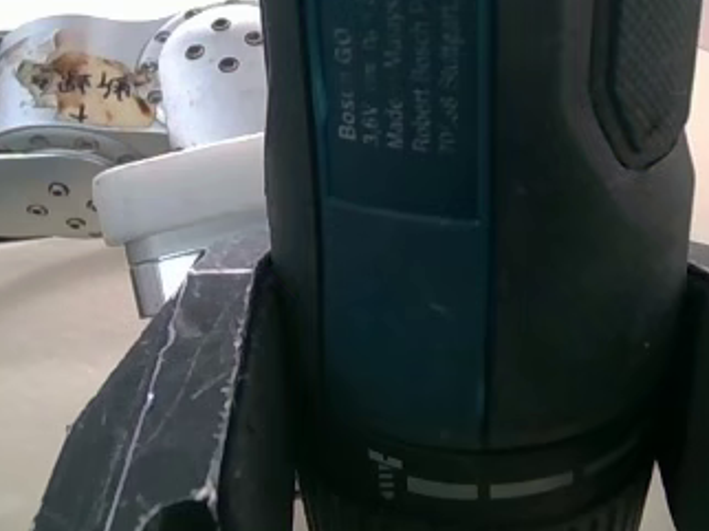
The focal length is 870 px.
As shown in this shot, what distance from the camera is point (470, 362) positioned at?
0.071m

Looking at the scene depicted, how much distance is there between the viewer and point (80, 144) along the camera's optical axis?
0.247 metres

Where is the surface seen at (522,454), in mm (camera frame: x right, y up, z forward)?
(14, -16, 76)

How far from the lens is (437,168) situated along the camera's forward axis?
2.53 inches

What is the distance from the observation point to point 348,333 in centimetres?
7.5

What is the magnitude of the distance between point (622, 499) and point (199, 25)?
198 mm

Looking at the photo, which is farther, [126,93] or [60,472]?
[126,93]

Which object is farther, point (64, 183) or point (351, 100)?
point (64, 183)

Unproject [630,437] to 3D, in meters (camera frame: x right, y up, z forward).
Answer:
(0.025, -0.016, 0.080)

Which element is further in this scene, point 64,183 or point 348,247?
point 64,183

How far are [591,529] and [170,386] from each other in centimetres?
4.1

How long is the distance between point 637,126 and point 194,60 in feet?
0.628

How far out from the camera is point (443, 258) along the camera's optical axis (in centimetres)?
6.8

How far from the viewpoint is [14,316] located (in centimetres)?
32.8

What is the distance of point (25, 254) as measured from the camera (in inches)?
13.91

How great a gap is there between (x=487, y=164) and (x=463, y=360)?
0.017 m

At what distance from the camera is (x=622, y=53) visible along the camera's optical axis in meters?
0.061

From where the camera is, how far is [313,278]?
75mm

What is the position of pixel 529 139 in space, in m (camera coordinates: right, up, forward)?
(0.013, 0.009, 0.062)

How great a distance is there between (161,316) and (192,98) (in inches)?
6.41
